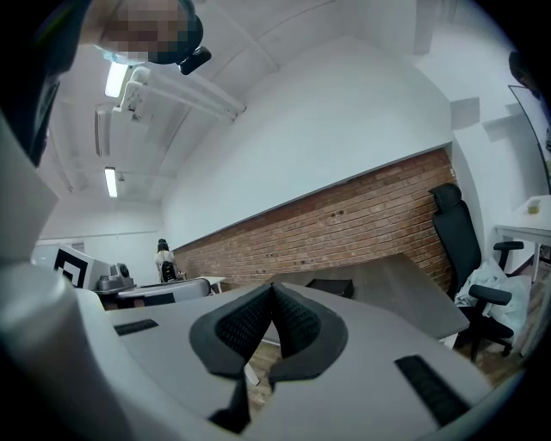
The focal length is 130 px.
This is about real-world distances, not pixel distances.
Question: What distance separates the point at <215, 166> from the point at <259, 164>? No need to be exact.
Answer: Best guess: 81 cm.

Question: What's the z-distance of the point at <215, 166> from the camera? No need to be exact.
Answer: About 163 cm from the camera.

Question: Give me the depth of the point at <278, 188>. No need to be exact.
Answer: The camera is 111 cm from the point at <278, 188>.

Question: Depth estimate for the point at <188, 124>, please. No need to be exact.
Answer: Approximately 156 cm.

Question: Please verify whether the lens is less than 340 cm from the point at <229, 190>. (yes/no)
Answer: Yes.

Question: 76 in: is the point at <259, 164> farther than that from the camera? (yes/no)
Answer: No.

